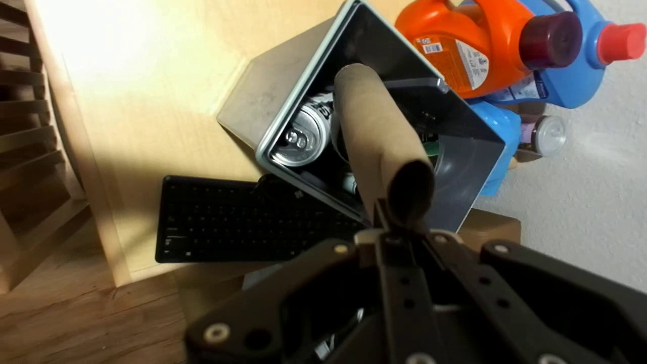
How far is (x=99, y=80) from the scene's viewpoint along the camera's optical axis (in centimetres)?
52.6

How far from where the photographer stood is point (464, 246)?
4.99 inches

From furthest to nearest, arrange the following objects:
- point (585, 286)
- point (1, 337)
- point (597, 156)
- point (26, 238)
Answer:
point (1, 337), point (597, 156), point (26, 238), point (585, 286)

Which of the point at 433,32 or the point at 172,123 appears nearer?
the point at 172,123

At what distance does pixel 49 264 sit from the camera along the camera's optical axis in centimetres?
127.4

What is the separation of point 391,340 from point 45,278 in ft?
5.18

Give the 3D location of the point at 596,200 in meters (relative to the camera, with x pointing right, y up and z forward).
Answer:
(0.570, -0.037, 0.784)

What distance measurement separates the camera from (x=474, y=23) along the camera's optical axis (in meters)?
0.57

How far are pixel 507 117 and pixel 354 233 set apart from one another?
1.215ft

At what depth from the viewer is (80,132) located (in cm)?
53.2

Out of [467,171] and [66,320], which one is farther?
[66,320]

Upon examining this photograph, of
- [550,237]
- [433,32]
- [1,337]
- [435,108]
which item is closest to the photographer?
[435,108]

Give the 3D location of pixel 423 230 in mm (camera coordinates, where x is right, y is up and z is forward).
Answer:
(36, -18, 136)

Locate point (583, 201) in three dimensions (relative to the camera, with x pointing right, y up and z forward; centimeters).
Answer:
(56.0, -4.1, 80.8)

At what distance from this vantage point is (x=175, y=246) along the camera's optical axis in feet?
1.97

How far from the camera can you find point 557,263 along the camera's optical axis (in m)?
0.11

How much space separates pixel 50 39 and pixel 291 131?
15.78 inches

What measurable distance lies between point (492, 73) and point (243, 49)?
0.40m

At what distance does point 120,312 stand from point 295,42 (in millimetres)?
1431

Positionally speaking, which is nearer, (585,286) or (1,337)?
(585,286)

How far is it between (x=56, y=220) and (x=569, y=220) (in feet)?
3.36

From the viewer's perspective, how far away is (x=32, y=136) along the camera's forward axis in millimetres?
592

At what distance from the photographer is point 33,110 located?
612 millimetres
